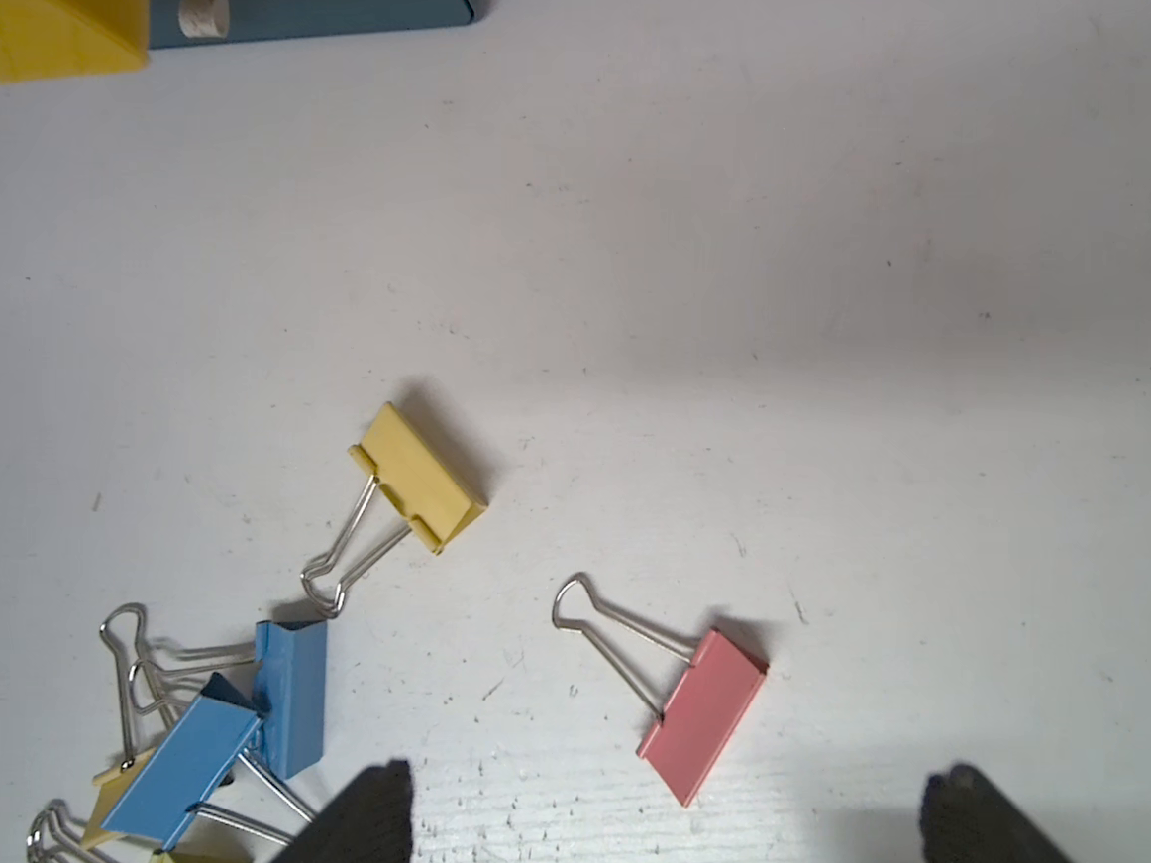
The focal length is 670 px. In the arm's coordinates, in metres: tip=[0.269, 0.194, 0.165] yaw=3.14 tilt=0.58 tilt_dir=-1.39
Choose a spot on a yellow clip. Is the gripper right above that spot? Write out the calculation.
Yellow clip: at (423, 480)
Going straight down, the gripper lands at: (718, 611)
Error right in the picture ≈ -0.110 m
Error up in the picture ≈ 0.045 m
Picture right, in the arm's axes = (cos(yaw), sin(yaw)) = (cos(3.14), sin(3.14)) = (-1.000, 0.002)
Picture up, in the arm's axes = (-sin(yaw), cos(yaw)) = (-0.002, -1.000)
Move = error right × picture right + error up × picture up = -0.110 × (-1.000, 0.002) + 0.045 × (-0.002, -1.000) = (0.110, -0.045) m
Goal = tip + move = (0.269, 0.194) + (0.110, -0.045) = (0.379, 0.149) m
Distance to move = √(0.110² + (-0.045)²) = 0.119 m
Lined up (within 0.02 m)? 0.119 ≥ 0.02, so no
